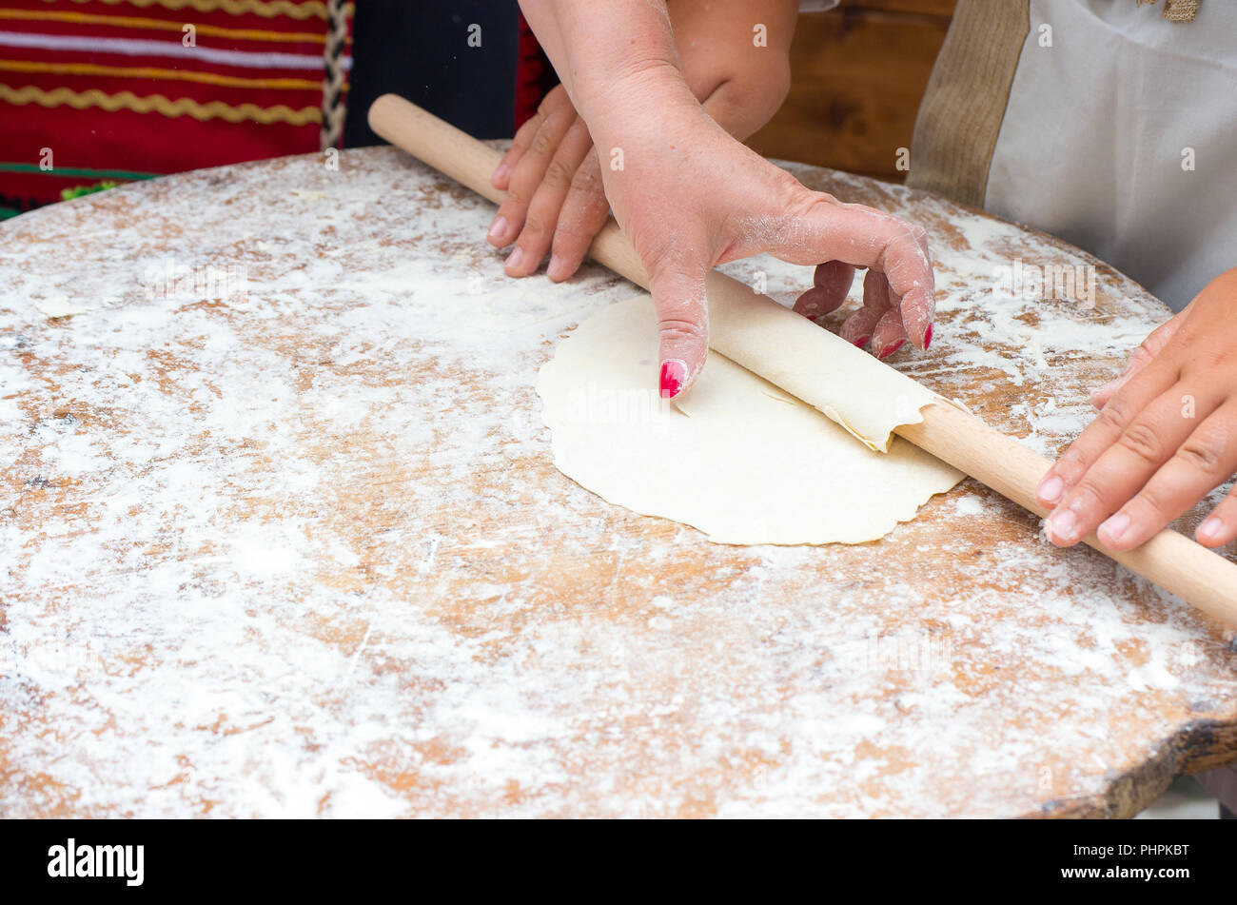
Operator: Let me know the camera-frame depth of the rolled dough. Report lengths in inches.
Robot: 30.3
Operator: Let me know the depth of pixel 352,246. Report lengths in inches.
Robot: 37.0
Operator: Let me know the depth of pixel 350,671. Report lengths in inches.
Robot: 25.3
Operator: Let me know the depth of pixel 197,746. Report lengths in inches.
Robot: 24.2
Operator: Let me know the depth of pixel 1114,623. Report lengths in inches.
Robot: 26.4
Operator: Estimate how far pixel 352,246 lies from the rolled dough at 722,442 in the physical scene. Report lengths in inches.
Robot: 11.9
